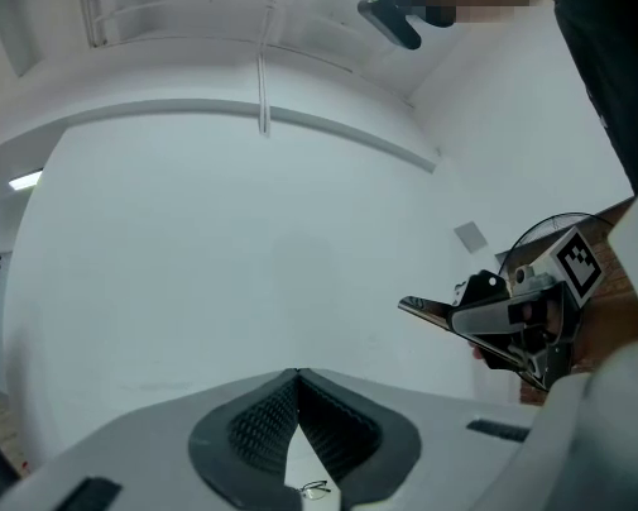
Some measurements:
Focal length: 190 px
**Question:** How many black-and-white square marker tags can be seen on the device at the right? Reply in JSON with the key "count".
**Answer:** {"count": 1}

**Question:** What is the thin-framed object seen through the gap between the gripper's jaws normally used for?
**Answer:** It looks like a pair of glasses, which are worn to help someone see more clearly.

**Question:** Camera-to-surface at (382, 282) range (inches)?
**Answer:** 29.2 inches

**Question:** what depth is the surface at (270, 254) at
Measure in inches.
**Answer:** 23.1 inches

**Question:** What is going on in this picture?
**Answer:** A wide-angle view from a gripper shows its dark textured jaws in front of a large white wall, with a pair of glasses visible between them and another hand-held gripper device off to the right.

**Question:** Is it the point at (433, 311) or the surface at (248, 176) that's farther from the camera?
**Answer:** the surface at (248, 176)

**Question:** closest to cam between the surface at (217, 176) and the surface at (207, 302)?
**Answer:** the surface at (207, 302)

